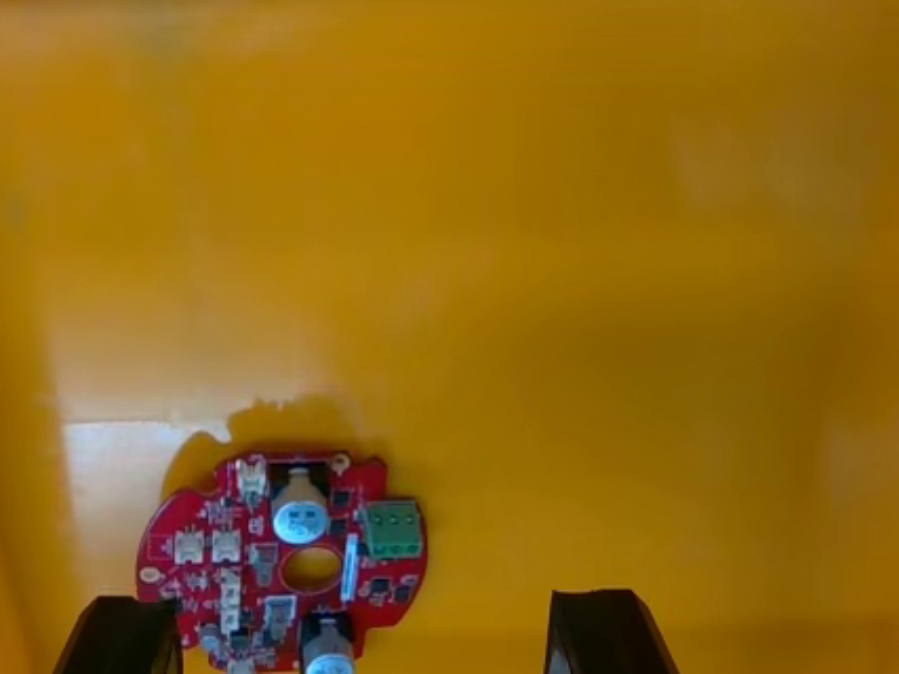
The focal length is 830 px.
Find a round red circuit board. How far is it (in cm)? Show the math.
Location: (287, 565)
Edge pixels: (137, 569), (424, 569)
Size in the image = 424 - 137 = 287 px
Physical size: about 8.9 cm
Distance = focal length * physical size / size in the image = 830 * 8.9 / 287 = 25.7 cm
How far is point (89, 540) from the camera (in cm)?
26.7
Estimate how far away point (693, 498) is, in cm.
25.9
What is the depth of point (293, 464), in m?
0.244
